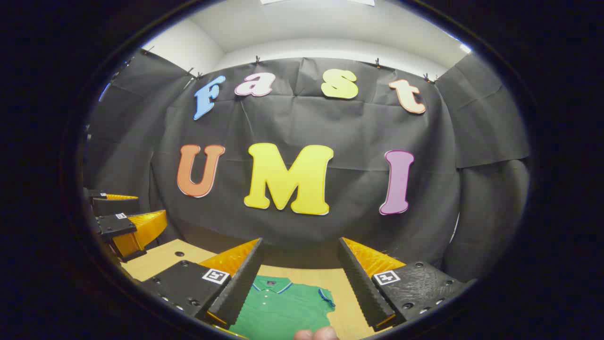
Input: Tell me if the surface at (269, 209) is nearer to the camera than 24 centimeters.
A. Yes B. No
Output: B.
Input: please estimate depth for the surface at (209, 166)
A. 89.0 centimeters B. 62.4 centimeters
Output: B.
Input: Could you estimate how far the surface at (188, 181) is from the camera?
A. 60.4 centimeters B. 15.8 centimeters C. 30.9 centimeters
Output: A.
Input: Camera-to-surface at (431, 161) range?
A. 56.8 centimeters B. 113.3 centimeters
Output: A.
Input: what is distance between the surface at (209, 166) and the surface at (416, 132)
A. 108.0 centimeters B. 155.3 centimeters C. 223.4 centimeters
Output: A.
